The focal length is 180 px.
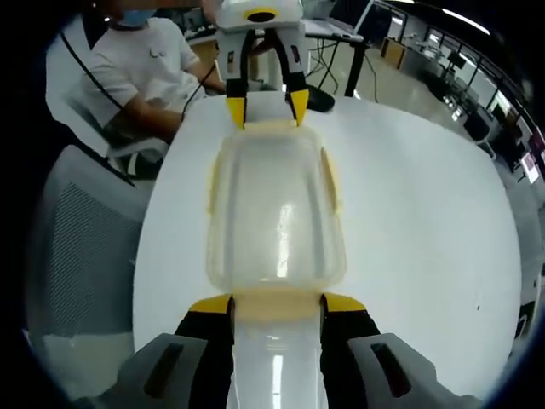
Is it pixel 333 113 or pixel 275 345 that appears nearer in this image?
pixel 275 345

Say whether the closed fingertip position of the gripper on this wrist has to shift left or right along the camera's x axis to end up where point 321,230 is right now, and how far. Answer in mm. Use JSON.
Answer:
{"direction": "right", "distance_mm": 40}

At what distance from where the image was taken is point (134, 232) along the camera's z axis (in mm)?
212

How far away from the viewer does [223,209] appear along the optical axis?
20.8 cm

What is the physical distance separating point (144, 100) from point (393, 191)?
2.324 feet

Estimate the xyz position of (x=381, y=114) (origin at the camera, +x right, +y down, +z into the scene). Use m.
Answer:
(0.244, -0.221, 0.320)

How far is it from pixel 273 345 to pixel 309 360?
0.05 metres

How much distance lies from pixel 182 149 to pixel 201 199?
11.8cm

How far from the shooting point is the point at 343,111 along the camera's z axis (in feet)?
1.03

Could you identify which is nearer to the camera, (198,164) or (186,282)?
(186,282)

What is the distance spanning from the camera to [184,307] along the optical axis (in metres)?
0.17

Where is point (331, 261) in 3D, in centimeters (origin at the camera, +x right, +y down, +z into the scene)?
(6.2, 5.5, 18.5)

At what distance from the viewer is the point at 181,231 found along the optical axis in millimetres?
213

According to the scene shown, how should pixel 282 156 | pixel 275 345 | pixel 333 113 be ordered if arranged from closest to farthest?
pixel 275 345 → pixel 282 156 → pixel 333 113

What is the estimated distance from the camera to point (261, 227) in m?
0.20

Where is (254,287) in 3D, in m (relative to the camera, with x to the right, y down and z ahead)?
(-0.020, 0.076, 0.167)

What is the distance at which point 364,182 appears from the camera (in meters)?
0.24

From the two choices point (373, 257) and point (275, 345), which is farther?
point (373, 257)

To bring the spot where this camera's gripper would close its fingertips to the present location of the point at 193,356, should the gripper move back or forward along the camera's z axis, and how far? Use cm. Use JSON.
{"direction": "back", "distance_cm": 8.3}

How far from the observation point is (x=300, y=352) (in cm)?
15.3

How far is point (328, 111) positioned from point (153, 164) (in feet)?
2.28

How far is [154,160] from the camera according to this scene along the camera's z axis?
1.805 feet

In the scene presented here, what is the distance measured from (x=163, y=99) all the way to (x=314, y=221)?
0.60 m

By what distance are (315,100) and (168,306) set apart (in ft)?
1.35

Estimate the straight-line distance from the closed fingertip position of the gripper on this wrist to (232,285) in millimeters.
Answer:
72

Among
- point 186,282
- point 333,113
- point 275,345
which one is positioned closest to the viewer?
point 275,345

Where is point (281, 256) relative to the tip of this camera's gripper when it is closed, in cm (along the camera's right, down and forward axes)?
(-0.5, -0.8, 5.4)
